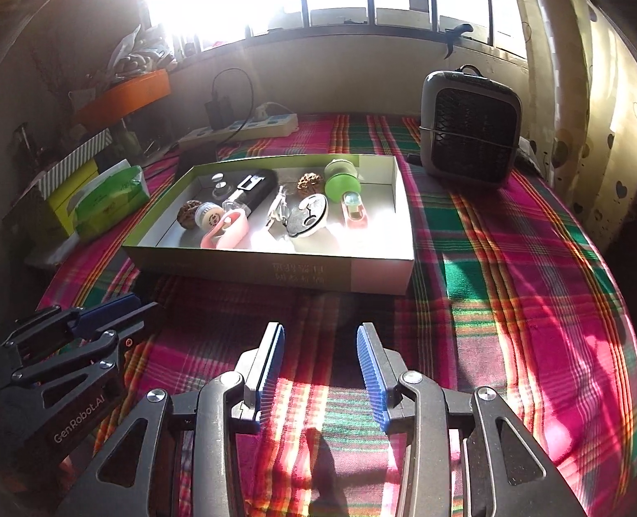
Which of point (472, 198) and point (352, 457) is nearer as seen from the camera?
point (352, 457)

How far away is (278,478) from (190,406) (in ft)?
0.229

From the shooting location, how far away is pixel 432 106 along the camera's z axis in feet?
0.683

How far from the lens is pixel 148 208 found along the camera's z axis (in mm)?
288

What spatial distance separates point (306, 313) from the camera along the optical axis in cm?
16.0

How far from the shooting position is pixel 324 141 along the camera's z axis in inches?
14.50

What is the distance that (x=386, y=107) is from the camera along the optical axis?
1.560 ft

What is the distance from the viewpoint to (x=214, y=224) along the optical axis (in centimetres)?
21.7

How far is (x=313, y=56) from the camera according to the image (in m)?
0.414

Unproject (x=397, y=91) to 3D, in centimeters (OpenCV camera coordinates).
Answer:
(17.1, -36.3, 44.2)

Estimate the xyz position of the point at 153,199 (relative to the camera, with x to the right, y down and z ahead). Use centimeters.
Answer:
(-23.9, -8.7, 30.4)

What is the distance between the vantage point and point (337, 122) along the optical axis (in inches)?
17.49

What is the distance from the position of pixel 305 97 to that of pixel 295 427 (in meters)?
0.586

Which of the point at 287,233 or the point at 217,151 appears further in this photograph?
the point at 217,151

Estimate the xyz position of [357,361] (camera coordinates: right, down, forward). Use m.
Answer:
(0.022, 0.058, 0.135)

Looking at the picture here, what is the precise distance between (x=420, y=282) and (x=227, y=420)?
15.0 centimetres

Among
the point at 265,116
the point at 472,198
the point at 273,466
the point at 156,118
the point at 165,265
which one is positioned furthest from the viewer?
the point at 156,118

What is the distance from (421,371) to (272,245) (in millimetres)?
145

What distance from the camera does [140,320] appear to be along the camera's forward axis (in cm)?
11.6

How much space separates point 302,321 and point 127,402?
141 mm

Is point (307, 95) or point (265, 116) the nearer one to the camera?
point (265, 116)

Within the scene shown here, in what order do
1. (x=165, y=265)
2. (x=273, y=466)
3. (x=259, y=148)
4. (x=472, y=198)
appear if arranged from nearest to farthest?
(x=273, y=466) < (x=165, y=265) < (x=472, y=198) < (x=259, y=148)

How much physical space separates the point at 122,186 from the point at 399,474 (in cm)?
42.3
